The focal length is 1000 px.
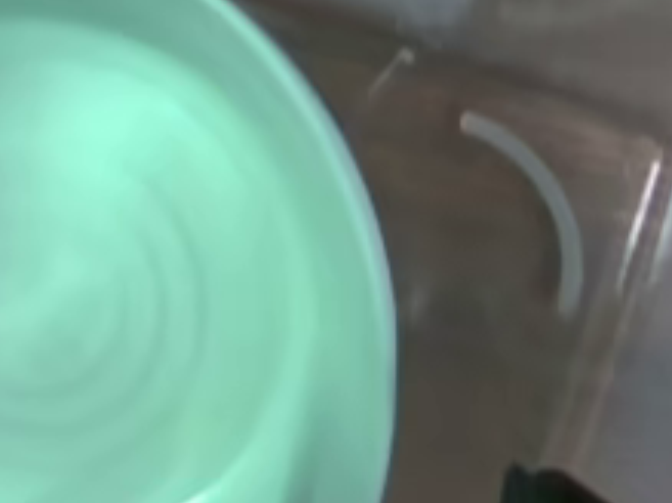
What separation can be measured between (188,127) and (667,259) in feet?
0.28

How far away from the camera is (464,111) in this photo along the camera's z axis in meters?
0.18

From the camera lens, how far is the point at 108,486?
171 mm

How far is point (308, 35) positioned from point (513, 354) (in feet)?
0.22

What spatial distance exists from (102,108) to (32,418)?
5.5 centimetres

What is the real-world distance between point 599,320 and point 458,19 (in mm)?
59

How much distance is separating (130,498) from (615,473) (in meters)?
0.09

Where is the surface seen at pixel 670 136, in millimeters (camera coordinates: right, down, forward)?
(57, -20, 179)

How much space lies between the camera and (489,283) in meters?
0.18

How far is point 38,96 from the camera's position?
16.0 cm

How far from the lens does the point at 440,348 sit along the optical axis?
0.612 ft

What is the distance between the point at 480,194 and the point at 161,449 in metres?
0.07

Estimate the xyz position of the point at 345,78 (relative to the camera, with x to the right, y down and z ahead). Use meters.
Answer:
(0.001, -0.032, 0.180)

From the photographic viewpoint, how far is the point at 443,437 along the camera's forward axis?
189 millimetres

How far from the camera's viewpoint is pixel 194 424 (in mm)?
169

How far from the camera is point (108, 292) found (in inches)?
6.58

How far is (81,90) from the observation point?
159mm

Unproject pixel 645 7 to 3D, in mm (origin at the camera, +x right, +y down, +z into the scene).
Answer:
(53, -43, 176)
